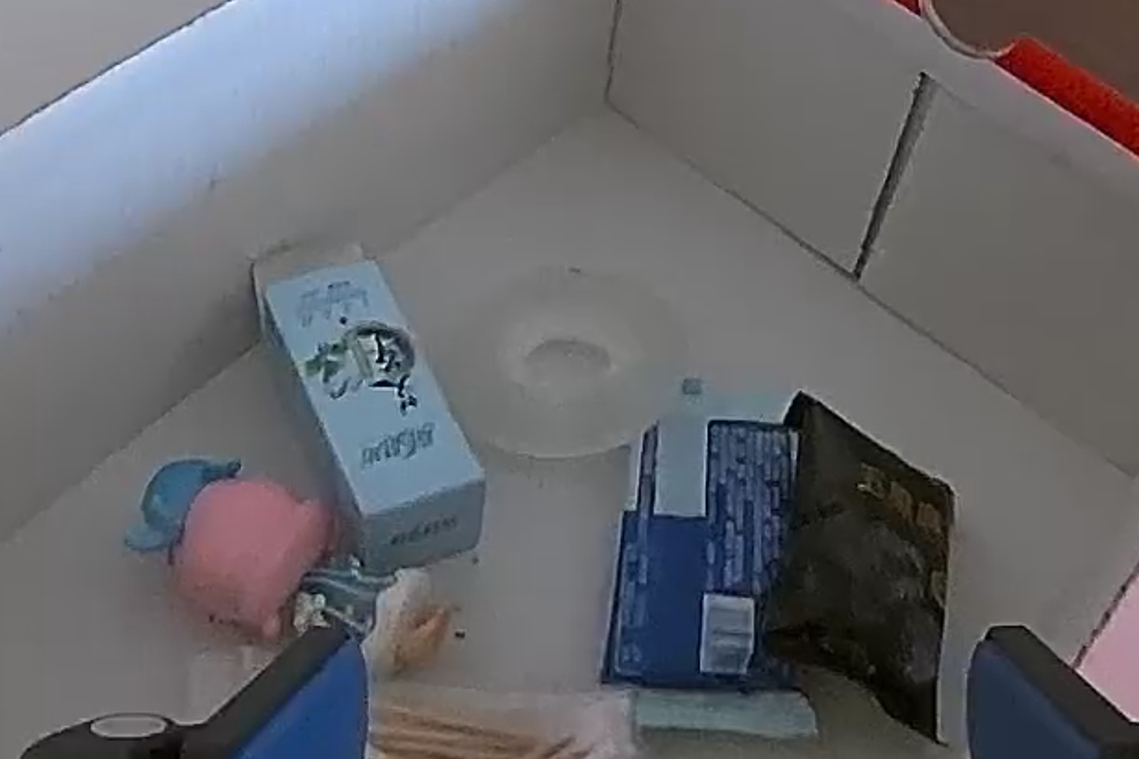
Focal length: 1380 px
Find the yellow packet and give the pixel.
The camera can't see the yellow packet from here.

Does the photo show a blue packet? Return a boolean.
true

Locate the pink-headed doll and estimate the distance from the camera (millimetres).
(249, 541), 283 millimeters

Is there a black snack bag in this image? Return a boolean.
true

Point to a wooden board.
This image doesn't seem to have a wooden board in it.

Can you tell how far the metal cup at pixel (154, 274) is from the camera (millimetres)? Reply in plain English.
I'd need a view that shows the metal cup, and this one doesn't.

